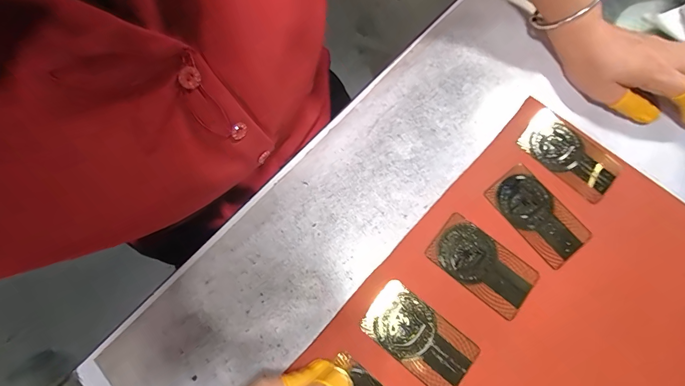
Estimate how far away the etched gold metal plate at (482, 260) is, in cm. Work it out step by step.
Edge pixels: (438, 232), (525, 299)
Real size: about 9.2 cm
Size in the image = sqrt((525 - 438)^2 + (299 - 232)^2) = 110 px
Focal length: about 340 px
Distance from the camera = focal length * real size / size in the image = 340 * 9.2 / 110 = 28.4 cm
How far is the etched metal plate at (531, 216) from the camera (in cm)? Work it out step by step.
Edge pixels: (501, 177), (574, 253)
Real size: about 9.3 cm
Size in the image = sqrt((574 - 501)^2 + (253 - 177)^2) = 105 px
Distance from the camera = focal length * real size / size in the image = 340 * 9.3 / 105 = 30.1 cm
